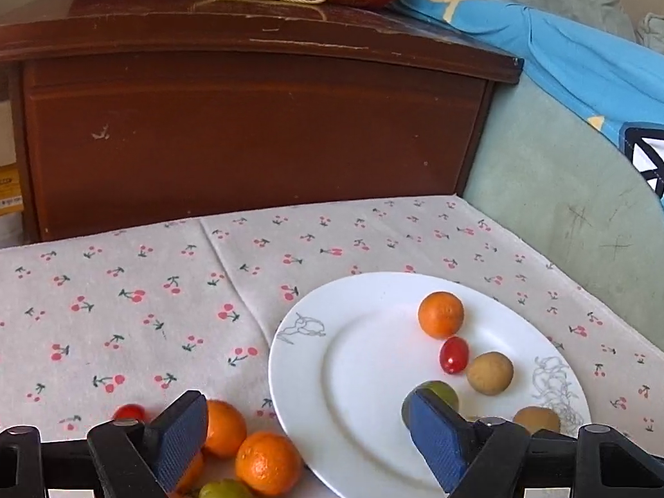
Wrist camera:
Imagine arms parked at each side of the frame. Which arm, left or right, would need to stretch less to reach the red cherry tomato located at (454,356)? Right.
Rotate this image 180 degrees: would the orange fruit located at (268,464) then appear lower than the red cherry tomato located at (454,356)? No.
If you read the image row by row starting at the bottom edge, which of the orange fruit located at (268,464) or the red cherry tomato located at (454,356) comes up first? The orange fruit.
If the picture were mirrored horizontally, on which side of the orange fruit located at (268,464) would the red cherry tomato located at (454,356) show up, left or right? Left.
